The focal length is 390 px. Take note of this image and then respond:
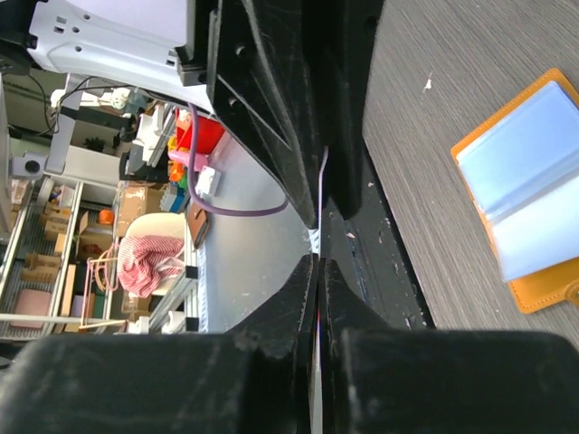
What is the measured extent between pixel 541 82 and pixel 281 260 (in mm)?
388

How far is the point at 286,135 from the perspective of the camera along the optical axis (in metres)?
0.167

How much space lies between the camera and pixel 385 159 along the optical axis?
42.7 cm

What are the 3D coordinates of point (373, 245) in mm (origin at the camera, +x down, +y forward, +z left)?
(31, 415, -91)

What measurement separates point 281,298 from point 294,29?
0.324 ft

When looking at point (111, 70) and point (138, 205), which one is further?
point (138, 205)

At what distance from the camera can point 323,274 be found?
116 mm

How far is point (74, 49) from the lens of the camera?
0.410m

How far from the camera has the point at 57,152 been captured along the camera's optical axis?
79.2 cm

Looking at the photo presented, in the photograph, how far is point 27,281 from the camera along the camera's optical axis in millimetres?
3778

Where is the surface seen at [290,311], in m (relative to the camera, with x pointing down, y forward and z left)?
(0.021, 0.088, -0.001)

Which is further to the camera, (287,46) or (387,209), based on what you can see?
(387,209)

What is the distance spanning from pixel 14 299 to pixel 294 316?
4384mm

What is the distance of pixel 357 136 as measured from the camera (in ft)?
0.535

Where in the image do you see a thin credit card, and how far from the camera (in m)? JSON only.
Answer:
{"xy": [321, 199], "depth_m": 0.167}

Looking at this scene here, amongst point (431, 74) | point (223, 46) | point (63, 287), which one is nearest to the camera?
point (223, 46)

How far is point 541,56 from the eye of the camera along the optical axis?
0.294m

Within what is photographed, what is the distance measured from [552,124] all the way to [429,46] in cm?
18.3
